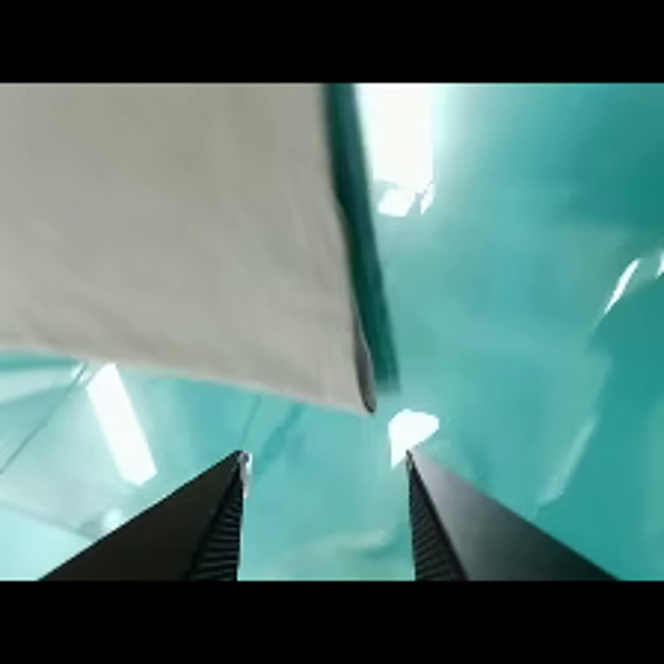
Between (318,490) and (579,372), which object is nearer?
(579,372)

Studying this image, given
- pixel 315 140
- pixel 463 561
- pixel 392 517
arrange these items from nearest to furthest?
pixel 463 561, pixel 315 140, pixel 392 517

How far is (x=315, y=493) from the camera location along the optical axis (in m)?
0.304

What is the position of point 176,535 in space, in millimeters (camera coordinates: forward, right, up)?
(116, -19, -28)

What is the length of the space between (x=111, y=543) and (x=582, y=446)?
171mm

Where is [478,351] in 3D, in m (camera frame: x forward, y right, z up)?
(0.221, 0.062, 0.006)

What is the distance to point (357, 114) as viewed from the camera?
0.193 meters

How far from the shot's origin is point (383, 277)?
0.221m

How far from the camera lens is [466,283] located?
20.9 centimetres

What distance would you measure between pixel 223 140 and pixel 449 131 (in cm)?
7.2

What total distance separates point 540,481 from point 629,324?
7.3 cm

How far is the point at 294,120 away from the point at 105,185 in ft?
0.275

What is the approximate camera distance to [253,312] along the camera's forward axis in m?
0.254

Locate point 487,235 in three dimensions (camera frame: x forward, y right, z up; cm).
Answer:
(19.7, 5.8, 3.9)

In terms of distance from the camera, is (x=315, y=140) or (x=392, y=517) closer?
(x=315, y=140)

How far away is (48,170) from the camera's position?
25.6cm

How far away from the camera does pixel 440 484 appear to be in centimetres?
15.3

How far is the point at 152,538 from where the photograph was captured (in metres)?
0.114

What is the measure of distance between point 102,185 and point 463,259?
13.4 cm

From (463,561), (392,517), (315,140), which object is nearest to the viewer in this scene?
(463,561)

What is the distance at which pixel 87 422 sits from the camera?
1.153 feet

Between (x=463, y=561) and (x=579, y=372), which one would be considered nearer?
(x=463, y=561)

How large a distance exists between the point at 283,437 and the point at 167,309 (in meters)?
0.073
